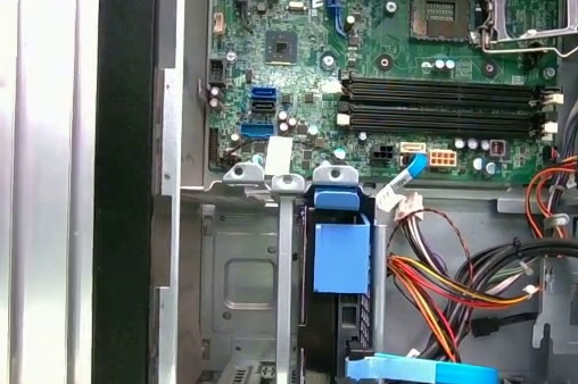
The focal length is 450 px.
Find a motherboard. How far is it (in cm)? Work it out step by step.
Location: (345, 52)
Opposite edges: (208, 66), (556, 66)
Apparent size = 556 - 208 = 348 px
Real size ~ 24.5 cm
Depth = focal length * real size / apparent size = 450 * 24.5 / 348 = 31.7 cm
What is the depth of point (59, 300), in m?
0.149
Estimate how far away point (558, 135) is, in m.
0.322
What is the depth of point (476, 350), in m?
0.335
